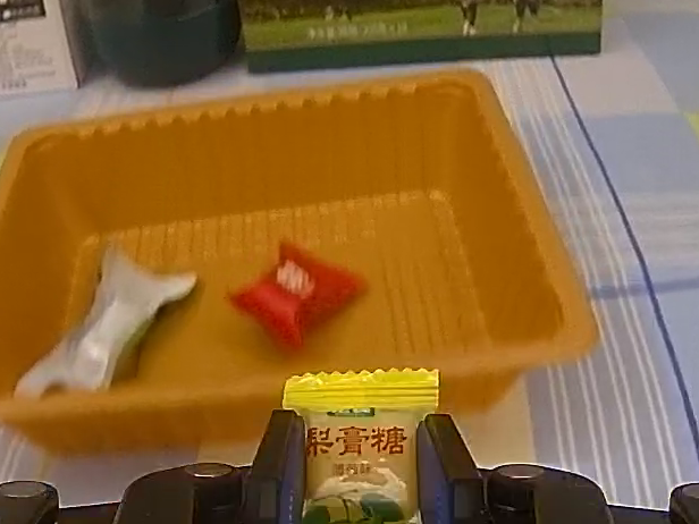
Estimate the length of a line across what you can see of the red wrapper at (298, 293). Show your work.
Real size ≈ 3.4 cm
Edges: (273, 267), (324, 319)
Apparent size = √((324 − 273)² + (319 − 267)²) = 73 px
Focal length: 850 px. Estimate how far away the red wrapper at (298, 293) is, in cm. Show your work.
Distance from the camera = focal length × real size / apparent size = 850 × 3.4 / 73 = 39.6 cm
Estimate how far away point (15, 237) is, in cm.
41.0
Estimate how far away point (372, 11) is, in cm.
61.2
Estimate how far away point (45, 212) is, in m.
0.450
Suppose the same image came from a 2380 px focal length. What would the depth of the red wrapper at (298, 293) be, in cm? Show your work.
Distance from the camera = focal length × real size / apparent size = 2380 × 3.4 / 73 = 110.8 cm
